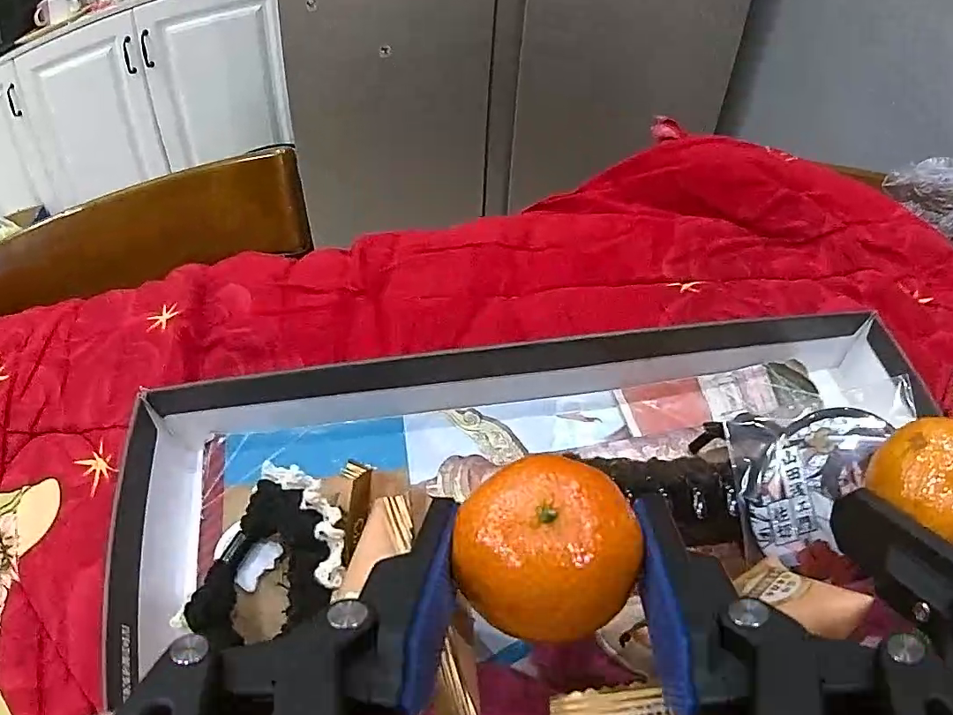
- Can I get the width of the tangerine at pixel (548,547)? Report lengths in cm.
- Around 3.6 cm, I'd say.
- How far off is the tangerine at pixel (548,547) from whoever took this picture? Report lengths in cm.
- 9.2 cm, roughly.
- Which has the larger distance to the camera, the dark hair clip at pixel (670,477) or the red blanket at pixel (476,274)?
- The red blanket is more distant.
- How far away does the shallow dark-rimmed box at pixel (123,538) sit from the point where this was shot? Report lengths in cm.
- I'd estimate 12.5 cm.
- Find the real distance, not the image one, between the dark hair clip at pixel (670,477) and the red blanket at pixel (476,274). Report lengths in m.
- That's roughly 0.148 m.
